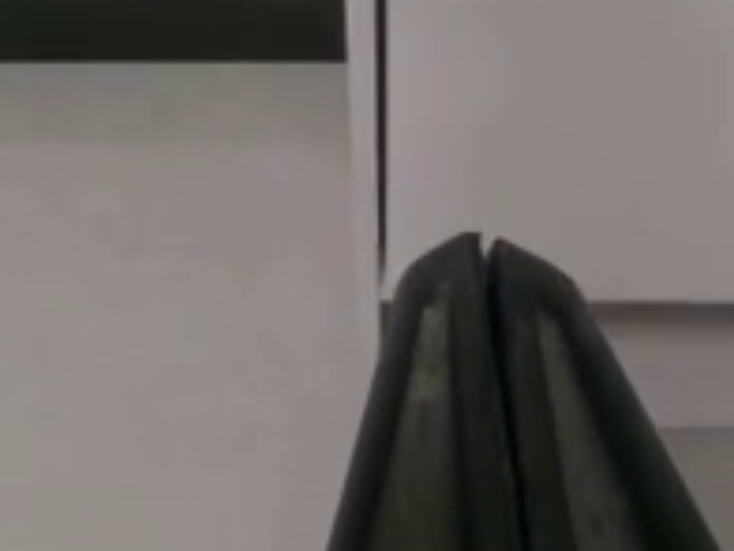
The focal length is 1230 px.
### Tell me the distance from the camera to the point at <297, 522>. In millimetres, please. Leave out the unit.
637

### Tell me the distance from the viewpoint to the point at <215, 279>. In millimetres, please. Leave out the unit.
718

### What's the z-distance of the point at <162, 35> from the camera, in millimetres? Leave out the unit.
790

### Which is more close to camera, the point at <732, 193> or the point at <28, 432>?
point at <732, 193>

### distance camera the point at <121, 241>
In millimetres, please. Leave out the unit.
731

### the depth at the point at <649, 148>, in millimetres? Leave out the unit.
465

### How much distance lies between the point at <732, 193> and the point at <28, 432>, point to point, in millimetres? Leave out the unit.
391

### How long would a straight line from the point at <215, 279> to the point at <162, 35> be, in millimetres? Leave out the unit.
175

